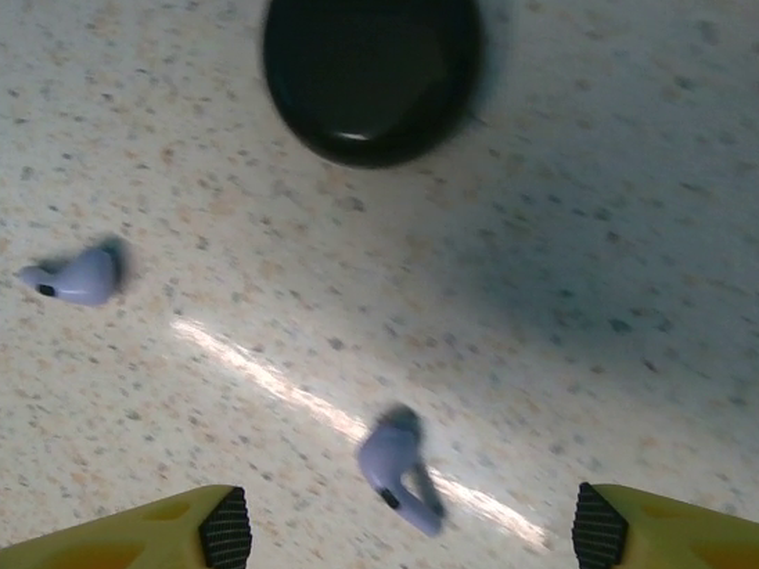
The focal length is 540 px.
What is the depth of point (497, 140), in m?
0.126
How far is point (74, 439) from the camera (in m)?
0.169
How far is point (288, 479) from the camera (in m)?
0.155
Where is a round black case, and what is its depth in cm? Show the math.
Location: (374, 62)
Opposite edges: (263, 70), (479, 70)
Size in the image = 479 - 263 = 216 px
Actual size ~ 4.7 cm
Depth = focal length * actual size / size in the image = 540 * 4.7 / 216 = 11.8 cm
